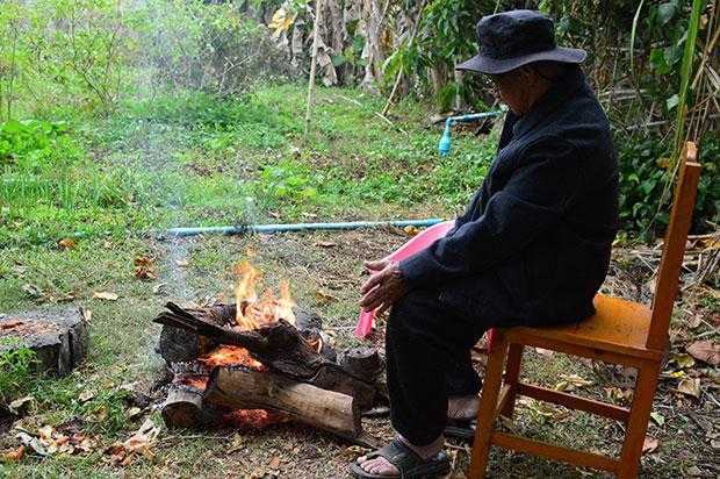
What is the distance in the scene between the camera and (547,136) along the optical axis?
2.42 metres

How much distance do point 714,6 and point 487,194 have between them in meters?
2.19

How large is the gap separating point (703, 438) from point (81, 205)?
468 centimetres

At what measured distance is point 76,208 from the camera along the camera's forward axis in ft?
18.9

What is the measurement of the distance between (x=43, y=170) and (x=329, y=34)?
733cm

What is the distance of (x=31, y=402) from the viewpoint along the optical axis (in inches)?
125

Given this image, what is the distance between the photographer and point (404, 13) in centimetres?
982

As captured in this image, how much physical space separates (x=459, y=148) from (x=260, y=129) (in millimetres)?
2327

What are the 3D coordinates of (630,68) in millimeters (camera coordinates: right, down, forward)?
(2199, -1395, 5977)

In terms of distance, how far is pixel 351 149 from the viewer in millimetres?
8016

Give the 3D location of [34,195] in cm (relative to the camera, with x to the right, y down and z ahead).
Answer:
(-260, -35, 587)

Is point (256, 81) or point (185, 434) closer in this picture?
point (185, 434)

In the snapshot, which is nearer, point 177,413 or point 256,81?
point 177,413

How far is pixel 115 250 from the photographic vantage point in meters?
5.03

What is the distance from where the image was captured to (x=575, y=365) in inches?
149

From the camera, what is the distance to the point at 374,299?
2637 mm

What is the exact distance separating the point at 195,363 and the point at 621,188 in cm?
374

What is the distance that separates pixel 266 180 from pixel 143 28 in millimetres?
3633

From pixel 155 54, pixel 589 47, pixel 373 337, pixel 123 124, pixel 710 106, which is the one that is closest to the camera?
pixel 373 337

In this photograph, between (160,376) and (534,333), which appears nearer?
(534,333)

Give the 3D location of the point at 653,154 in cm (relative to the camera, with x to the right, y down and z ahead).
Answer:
(221, -64, 553)

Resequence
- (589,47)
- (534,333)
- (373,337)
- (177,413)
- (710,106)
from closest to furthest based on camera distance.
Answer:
(534,333), (177,413), (373,337), (710,106), (589,47)

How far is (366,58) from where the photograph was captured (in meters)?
11.5
